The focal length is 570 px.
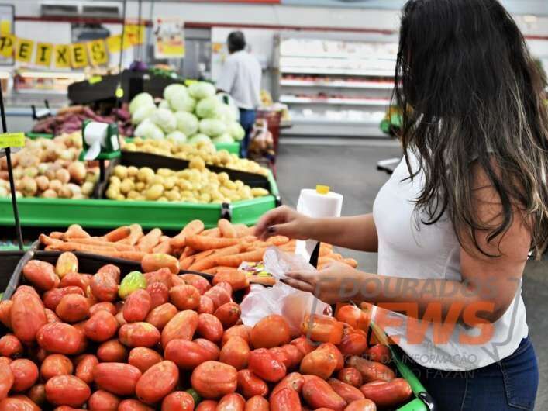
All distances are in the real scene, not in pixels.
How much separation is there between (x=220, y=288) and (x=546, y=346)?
269 centimetres

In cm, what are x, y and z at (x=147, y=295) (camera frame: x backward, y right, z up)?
(-154, -34, -24)

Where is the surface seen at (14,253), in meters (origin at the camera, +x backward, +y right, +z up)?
(-1.85, -0.84, -0.16)

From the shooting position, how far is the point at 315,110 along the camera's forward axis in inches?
537

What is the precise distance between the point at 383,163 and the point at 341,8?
21.0ft

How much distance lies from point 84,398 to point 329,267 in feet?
2.08

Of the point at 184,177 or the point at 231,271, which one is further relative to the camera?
the point at 184,177

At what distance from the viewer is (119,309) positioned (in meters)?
1.61

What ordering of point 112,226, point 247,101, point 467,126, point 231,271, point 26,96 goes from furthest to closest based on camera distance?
point 26,96, point 247,101, point 112,226, point 231,271, point 467,126

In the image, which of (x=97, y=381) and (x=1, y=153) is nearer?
(x=97, y=381)

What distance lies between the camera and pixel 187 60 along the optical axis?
1314 cm

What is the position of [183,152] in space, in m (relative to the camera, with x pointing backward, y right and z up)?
(-4.29, -0.68, 0.40)

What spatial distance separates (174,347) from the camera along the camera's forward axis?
135 centimetres

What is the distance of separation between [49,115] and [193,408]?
5.75 meters

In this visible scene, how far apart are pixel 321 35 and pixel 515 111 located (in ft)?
40.6

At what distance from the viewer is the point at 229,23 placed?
1296cm

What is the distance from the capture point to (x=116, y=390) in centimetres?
129

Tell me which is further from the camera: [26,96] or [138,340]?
[26,96]

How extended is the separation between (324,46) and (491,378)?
1238 centimetres

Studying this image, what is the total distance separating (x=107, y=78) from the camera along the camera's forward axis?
21.8 ft

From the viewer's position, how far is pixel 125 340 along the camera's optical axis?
1.41 m

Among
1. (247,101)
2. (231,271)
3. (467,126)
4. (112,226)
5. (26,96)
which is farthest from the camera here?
(26,96)

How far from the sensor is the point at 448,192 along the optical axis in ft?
3.96
